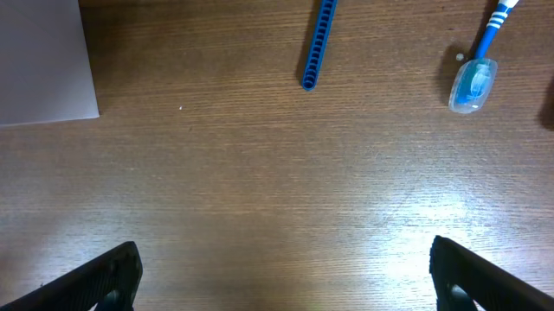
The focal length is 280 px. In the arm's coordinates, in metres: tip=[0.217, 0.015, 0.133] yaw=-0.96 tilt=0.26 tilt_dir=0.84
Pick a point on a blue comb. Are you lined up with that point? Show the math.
Blue comb: pixel (318, 43)
Spot straight below the gripper: (286, 166)
Gap right in the picture ≈ 0.024 m
Gap up in the picture ≈ 0.098 m
Picture right, in the arm's axes = (cos(yaw), sin(yaw)) = (cos(-0.96), sin(-0.96)) = (0.574, -0.819)
Picture up, in the arm's axes = (-sin(yaw), cos(yaw)) = (0.819, 0.574)
Move = gap right * picture right + gap up * picture up = 0.024 * (0.574, -0.819) + 0.098 * (0.819, 0.574) = (0.094, 0.037) m
Target = tip + move = (0.217, 0.015) + (0.094, 0.037) = (0.311, 0.052) m
Length of the move = sqrt(0.094^2 + 0.037^2) = 0.101 m
Lined up (within 0.02 m)? 0.101 >= 0.02, so no
